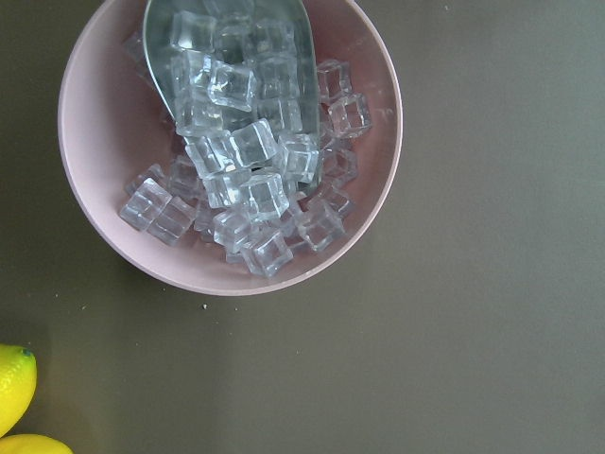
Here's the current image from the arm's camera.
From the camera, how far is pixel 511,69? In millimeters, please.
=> 346 mm
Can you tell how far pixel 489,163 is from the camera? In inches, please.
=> 13.8 in
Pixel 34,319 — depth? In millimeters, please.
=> 356 mm
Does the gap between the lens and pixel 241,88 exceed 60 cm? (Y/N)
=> N
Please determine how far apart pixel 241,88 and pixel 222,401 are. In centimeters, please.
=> 25.0 cm
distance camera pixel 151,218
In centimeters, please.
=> 28.7 cm
